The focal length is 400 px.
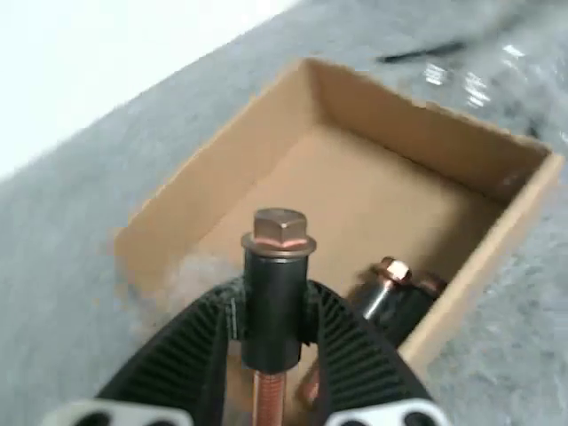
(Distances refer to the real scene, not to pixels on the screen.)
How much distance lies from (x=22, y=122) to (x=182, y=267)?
20.8 cm

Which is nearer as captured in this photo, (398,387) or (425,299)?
(398,387)

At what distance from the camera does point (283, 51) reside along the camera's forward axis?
1.110 feet

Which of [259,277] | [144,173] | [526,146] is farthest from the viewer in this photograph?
[144,173]

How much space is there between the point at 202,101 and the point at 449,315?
269 millimetres

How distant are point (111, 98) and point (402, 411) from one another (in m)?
0.358

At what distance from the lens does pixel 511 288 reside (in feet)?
0.588

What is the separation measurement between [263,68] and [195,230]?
16.4 cm

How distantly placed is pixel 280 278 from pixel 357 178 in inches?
5.48

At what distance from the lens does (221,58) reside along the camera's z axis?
1.191 ft

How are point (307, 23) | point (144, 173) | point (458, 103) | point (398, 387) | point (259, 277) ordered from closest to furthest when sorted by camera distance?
point (398, 387)
point (259, 277)
point (458, 103)
point (144, 173)
point (307, 23)

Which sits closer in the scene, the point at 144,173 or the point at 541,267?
the point at 541,267

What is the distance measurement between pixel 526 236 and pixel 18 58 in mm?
358

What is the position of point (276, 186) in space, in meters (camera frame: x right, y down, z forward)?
(-0.011, -0.017, 0.255)

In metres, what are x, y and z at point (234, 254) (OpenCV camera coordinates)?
(-0.036, 0.024, 0.238)

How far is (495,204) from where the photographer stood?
201 millimetres

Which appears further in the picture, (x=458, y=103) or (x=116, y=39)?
(x=116, y=39)

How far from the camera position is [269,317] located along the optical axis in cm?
11.4

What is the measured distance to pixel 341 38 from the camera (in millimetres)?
323

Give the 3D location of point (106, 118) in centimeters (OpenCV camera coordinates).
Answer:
(-16.9, -8.5, 35.9)

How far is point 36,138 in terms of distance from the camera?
344 mm

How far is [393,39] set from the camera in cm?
30.2

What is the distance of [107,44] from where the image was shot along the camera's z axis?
1.057 feet
